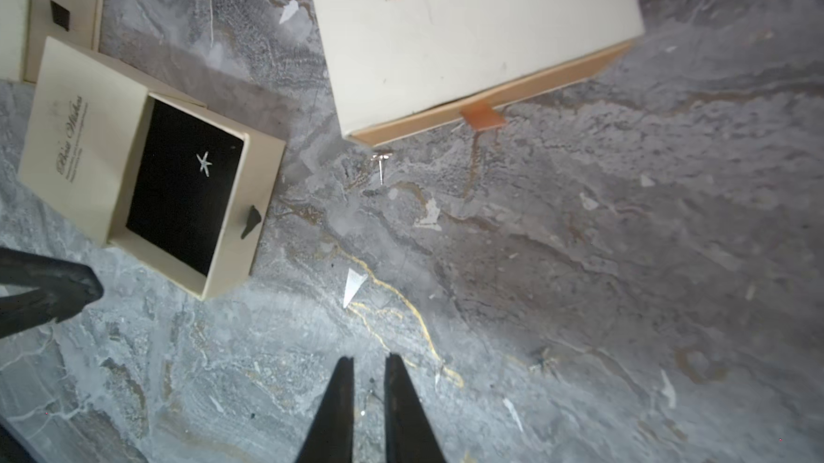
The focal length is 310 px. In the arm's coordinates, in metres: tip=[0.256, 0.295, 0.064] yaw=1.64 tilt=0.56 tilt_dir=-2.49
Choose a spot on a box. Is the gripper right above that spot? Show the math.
Box: pixel (161, 175)
Where the gripper would land: (411, 314)
Offset right in the image: about -0.126 m
Offset up in the image: about 0.061 m
Image right, in the arm's axes = (cos(yaw), sin(yaw)) = (cos(1.64), sin(1.64)) = (-0.069, 0.998)
Image up, in the arm's axes = (-sin(yaw), cos(yaw)) = (-0.998, -0.069)
Move = offset right * image right + offset up * image up = -0.126 * (-0.069, 0.998) + 0.061 * (-0.998, -0.069) = (-0.052, -0.130) m
Goal = tip + move = (0.256, 0.295) + (-0.052, -0.130) = (0.204, 0.165) m
Length of the move = sqrt((-0.052)^2 + (-0.130)^2) = 0.140 m
Lined up (within 0.02 m)? 0.140 >= 0.02, so no
